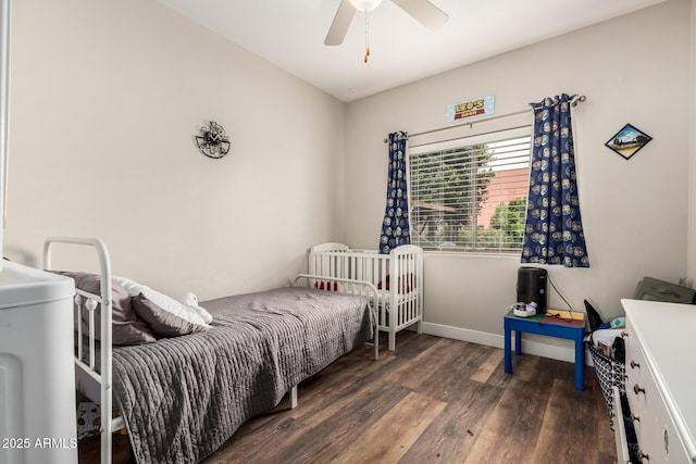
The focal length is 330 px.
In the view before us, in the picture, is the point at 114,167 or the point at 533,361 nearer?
the point at 114,167

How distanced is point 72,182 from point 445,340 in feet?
9.95

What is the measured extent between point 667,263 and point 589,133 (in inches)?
40.6

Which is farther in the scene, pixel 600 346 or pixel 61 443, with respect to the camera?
pixel 600 346

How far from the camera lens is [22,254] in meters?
1.70

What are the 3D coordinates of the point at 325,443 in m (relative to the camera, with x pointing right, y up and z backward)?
(-0.11, -1.02, -1.61)

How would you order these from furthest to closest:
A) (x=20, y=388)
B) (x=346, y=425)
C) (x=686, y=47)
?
(x=686, y=47) > (x=346, y=425) > (x=20, y=388)

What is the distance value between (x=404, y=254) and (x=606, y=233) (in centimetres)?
151

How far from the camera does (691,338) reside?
1.09 meters

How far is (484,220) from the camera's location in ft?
9.91

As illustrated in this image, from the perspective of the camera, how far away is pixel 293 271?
3.30 meters

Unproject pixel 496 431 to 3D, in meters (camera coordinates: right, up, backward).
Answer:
(0.77, -1.03, -1.72)

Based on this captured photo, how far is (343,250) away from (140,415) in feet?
8.41

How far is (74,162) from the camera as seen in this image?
1857 millimetres

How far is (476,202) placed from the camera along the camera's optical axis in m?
3.06

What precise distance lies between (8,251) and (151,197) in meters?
0.74

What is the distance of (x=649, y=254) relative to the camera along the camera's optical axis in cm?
228

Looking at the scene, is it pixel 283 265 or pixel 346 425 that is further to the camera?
pixel 283 265

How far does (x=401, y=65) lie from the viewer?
3.03 meters

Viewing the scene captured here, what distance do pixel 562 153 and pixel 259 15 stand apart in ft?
7.99

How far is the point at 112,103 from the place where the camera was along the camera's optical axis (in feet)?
6.59

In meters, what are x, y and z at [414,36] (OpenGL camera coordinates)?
(0.52, 1.52, -2.58)

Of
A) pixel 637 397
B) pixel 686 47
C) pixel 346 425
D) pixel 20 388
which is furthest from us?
pixel 686 47
